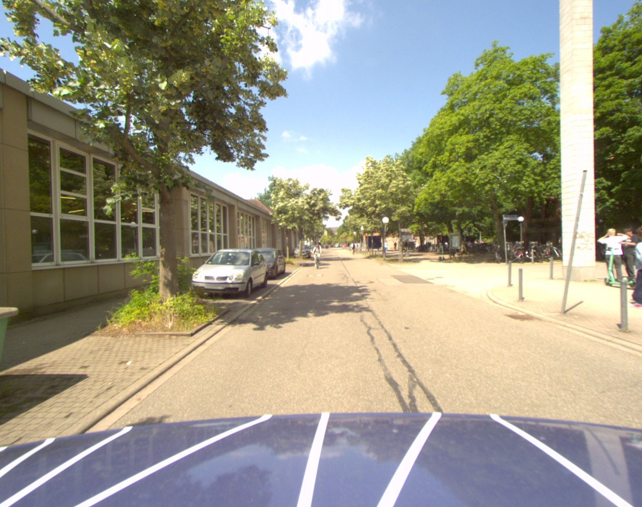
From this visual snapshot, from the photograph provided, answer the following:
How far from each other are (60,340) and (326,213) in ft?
87.2

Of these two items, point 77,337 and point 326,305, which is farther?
point 326,305

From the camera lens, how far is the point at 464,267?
1889cm

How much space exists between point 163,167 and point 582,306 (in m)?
9.91

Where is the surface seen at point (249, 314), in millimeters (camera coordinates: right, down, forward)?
(-1812, 1567, 8528)

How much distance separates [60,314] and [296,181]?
26.3 m

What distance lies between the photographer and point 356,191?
32426 millimetres

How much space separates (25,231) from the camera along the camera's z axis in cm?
682

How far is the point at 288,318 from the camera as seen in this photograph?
785cm

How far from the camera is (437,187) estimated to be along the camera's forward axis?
69.0 feet

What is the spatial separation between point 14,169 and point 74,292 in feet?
10.8

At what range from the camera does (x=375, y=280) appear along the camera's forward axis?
48.5ft

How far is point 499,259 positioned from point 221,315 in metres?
18.2

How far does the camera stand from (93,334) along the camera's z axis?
20.7ft

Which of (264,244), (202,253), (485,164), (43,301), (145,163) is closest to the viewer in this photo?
(145,163)

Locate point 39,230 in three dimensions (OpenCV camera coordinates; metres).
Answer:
(-6.59, -0.55, 7.85)

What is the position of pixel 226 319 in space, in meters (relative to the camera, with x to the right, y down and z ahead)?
(-2.17, 1.53, 7.67)

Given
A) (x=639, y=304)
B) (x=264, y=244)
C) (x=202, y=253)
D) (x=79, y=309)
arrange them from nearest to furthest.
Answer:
(x=639, y=304)
(x=79, y=309)
(x=202, y=253)
(x=264, y=244)

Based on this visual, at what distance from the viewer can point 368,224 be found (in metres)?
42.5

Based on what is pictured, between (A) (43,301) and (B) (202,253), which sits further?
(B) (202,253)

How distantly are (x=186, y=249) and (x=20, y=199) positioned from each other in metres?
7.56

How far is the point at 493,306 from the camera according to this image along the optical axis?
341 inches

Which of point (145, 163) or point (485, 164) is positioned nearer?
point (145, 163)
